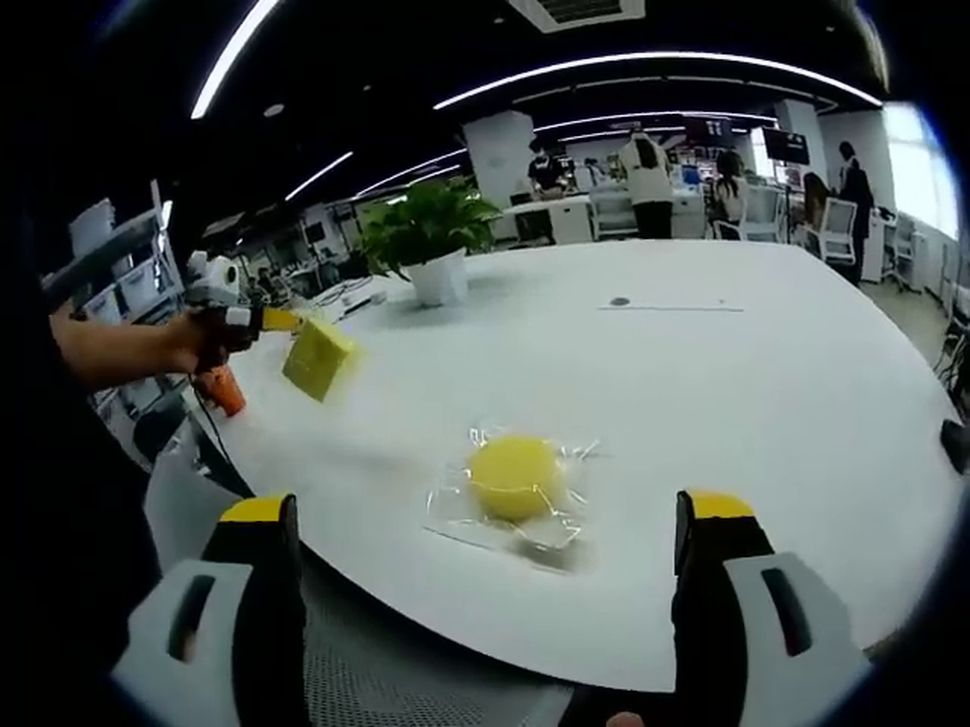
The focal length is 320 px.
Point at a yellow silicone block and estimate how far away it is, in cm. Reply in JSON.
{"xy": [322, 352], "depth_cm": 32.9}
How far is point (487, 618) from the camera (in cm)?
18.2
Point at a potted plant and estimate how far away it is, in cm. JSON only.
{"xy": [419, 238], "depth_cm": 71.7}
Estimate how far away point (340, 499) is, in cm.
32.3
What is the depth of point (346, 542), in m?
0.266
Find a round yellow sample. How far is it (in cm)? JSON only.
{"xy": [517, 480], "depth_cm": 25.2}
